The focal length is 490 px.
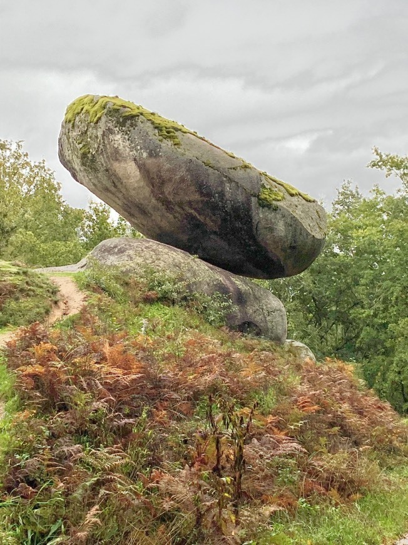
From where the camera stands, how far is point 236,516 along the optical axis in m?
4.66

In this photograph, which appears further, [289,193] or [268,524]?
[289,193]

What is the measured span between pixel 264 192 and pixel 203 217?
1.94 metres

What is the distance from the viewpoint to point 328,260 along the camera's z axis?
27.7 metres

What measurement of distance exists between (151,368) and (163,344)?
2.47 metres

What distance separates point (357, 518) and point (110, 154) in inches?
445

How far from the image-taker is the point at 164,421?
5.76 meters

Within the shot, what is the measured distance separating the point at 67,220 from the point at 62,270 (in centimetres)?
1899

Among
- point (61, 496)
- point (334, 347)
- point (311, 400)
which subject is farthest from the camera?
point (334, 347)

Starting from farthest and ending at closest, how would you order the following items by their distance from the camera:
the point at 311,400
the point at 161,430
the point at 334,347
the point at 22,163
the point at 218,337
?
1. the point at 22,163
2. the point at 334,347
3. the point at 218,337
4. the point at 311,400
5. the point at 161,430

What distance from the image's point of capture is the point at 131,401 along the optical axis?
596cm

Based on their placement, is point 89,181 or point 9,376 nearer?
point 9,376

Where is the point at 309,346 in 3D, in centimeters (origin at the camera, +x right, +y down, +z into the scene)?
(586, 412, 2723)

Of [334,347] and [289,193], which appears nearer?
[289,193]

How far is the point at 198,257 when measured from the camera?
15.8 metres

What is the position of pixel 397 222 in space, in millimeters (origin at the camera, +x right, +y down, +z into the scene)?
(9921, -2548, 25109)

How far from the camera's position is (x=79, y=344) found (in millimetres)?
6785

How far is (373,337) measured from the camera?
26.4 metres

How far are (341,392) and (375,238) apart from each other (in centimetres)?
1787

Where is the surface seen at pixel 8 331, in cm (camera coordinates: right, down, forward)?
(-354, 107, 888)

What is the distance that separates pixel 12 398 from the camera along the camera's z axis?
19.4ft

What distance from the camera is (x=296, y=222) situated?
14.7 metres

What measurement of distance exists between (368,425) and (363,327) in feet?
67.0
